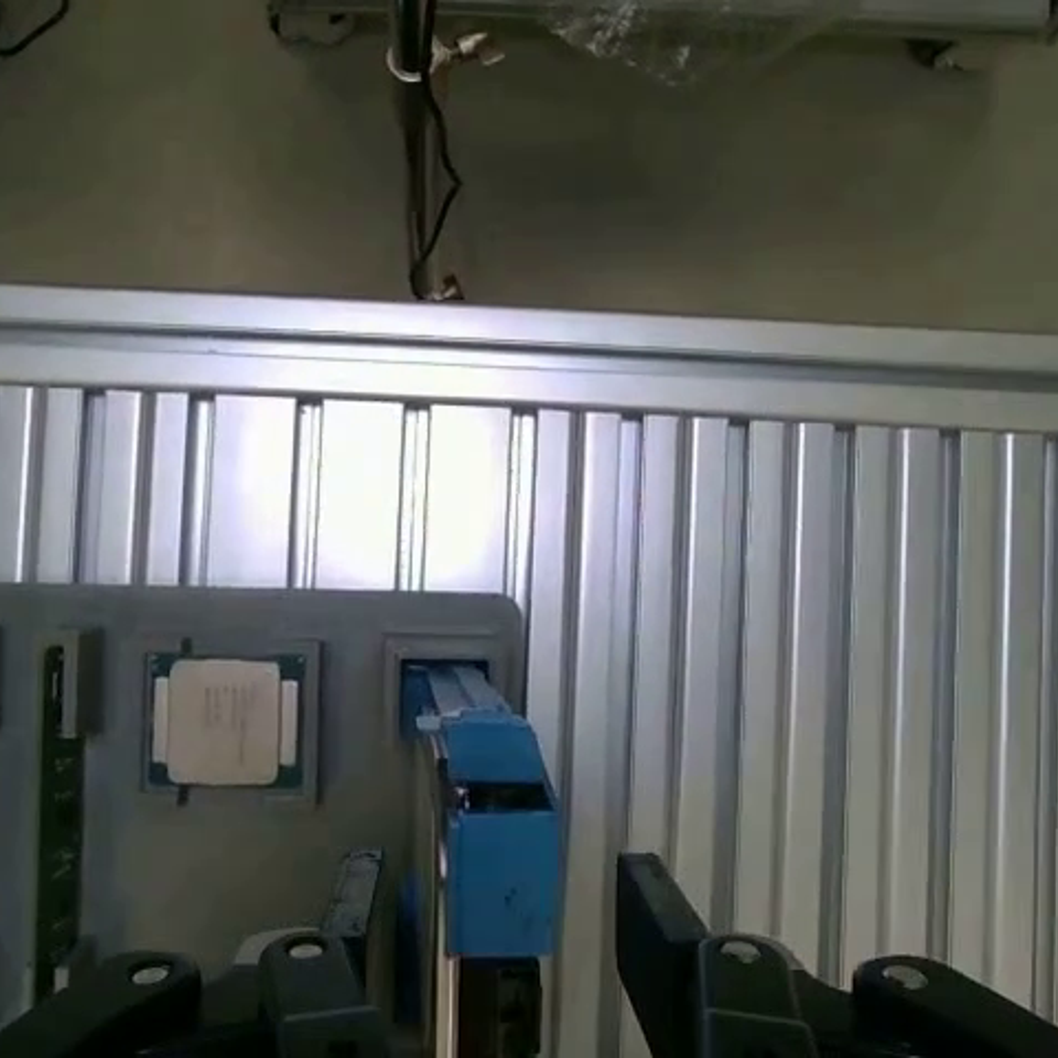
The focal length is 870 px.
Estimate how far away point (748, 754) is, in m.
0.316
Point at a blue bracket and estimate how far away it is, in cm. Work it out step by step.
Position in the image: (501, 803)
Edges: (446, 816), (555, 795)
Size in the image = sqrt((555 - 446)**2 + (816 - 795)**2) = 111 px
Real size ~ 2.0 cm
Distance = focal length * real size / size in the image = 870 * 2.0 / 111 = 15.7 cm
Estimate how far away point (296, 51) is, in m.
1.175
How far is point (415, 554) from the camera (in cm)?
31.8
